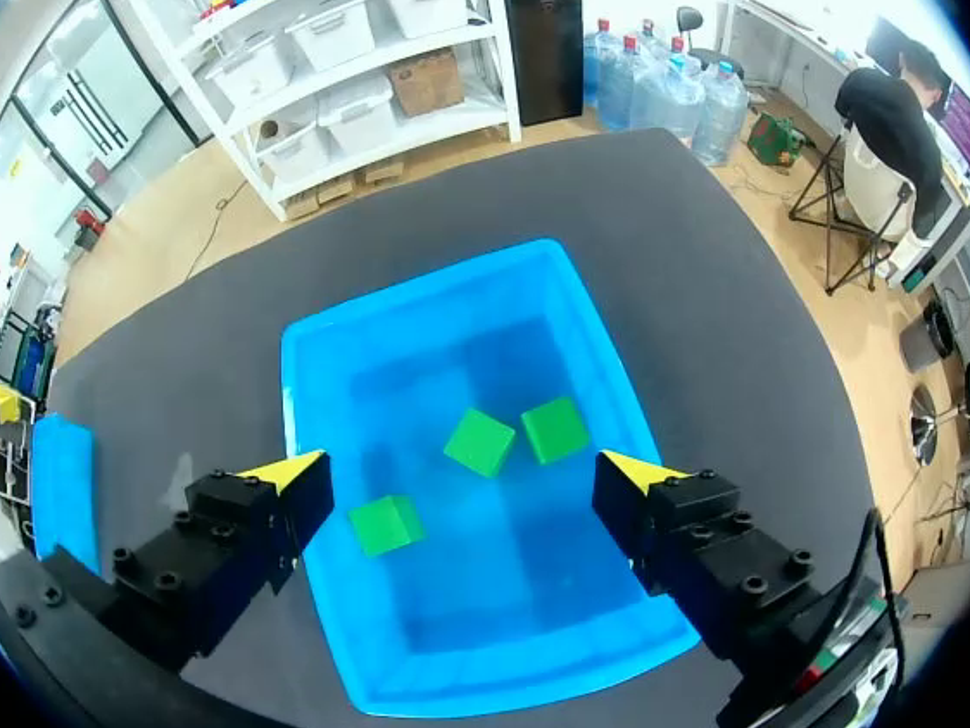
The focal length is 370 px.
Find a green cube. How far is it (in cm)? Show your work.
Pixel: (482, 440)
Opposite edges: (455, 428), (506, 457)
Apparent size = sqrt((506 - 455)**2 + (457 - 428)**2) = 59 px
Physical size ~ 3.2 cm
Depth = focal length * physical size / apparent size = 370 * 3.2 / 59 = 20.1 cm
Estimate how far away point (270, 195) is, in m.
1.31
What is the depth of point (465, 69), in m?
1.32
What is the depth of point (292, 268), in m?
0.32
